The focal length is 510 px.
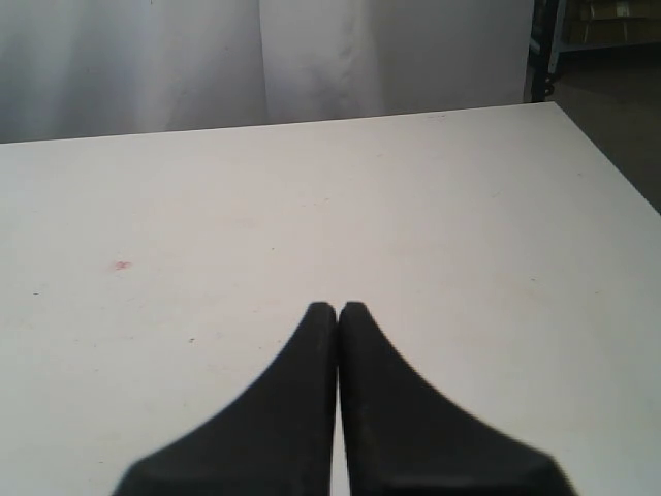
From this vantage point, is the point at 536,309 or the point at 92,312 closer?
the point at 536,309

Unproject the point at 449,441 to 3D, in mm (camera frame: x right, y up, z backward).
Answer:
(14, -26, -61)

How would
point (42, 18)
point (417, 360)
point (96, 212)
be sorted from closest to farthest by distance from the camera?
point (417, 360), point (96, 212), point (42, 18)

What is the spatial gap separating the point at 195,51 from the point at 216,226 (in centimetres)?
39.0

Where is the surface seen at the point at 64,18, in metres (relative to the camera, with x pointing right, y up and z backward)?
(-0.386, 0.304, -0.749)

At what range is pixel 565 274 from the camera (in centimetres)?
39.3

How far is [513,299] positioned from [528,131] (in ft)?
0.966

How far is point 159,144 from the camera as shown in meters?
0.657

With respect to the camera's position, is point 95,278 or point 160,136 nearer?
point 95,278

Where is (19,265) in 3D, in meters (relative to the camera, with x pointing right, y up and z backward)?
(-0.276, -0.034, -0.458)

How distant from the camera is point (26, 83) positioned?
794 mm

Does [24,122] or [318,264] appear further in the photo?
[24,122]

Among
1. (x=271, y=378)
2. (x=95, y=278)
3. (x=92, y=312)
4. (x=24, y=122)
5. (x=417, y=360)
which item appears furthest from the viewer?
(x=24, y=122)

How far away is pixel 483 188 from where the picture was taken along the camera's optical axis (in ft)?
1.657

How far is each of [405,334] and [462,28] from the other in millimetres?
567

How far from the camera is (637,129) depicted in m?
2.117

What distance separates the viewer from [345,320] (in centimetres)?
10.5

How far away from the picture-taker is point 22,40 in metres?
0.763

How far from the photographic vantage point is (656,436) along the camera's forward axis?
11.03 inches

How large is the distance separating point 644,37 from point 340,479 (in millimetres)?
3004

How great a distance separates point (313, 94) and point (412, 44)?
6.44 inches

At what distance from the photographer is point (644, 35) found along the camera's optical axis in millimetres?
2581

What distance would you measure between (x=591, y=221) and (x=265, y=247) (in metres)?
0.285
